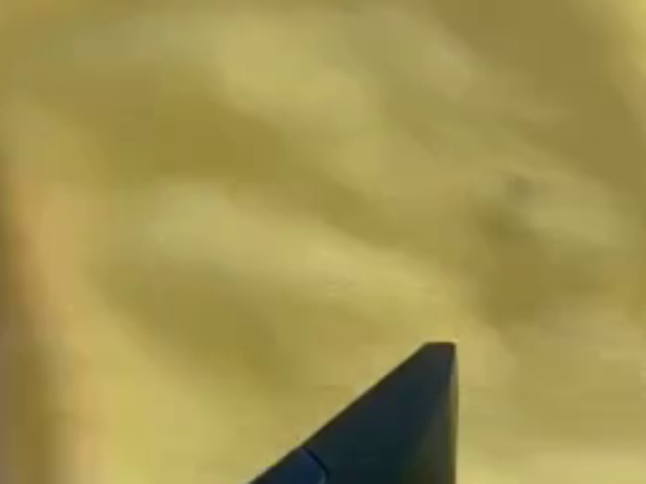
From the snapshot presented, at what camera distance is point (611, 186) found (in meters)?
0.153

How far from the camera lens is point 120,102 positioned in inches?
7.13

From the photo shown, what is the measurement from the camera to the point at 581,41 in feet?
0.519

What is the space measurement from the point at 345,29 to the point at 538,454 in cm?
9.4

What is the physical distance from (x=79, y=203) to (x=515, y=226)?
0.289 feet

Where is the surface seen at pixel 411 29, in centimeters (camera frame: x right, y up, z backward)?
(1.9, 4.4, -16.9)

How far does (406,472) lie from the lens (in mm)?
71

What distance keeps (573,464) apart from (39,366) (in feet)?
0.344

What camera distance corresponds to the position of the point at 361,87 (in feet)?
0.557

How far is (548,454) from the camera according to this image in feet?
0.481

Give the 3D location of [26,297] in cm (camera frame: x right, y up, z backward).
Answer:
(-5.7, -1.1, -17.7)

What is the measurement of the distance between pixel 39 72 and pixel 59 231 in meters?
0.035

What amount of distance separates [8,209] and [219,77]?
1.95 inches

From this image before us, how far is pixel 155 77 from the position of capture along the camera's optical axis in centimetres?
18.1

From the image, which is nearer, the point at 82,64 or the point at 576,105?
the point at 576,105

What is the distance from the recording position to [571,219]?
153 mm

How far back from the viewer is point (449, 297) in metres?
0.159

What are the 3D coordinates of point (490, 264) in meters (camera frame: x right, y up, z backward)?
(0.033, -0.004, -0.157)

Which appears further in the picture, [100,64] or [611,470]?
[100,64]

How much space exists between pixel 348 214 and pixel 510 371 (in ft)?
0.147
